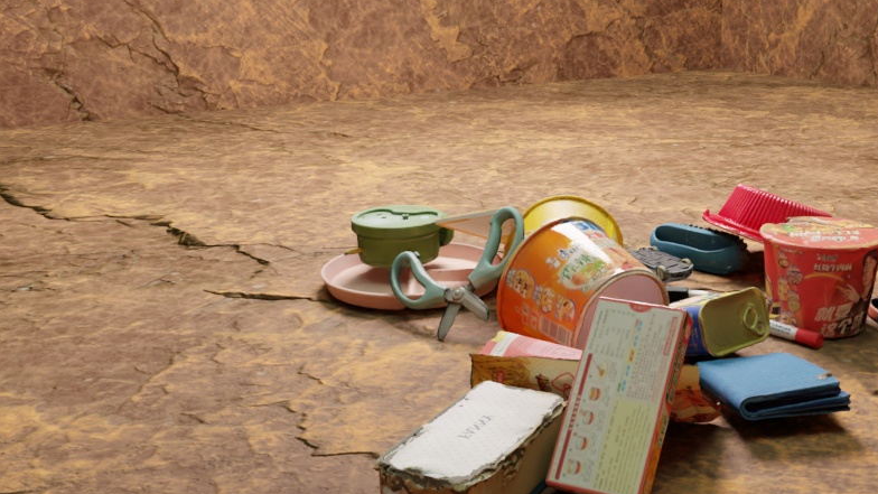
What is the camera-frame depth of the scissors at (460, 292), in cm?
115.4
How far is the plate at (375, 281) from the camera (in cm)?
129.3
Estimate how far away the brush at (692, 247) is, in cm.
135.5
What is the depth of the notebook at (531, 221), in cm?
129.7
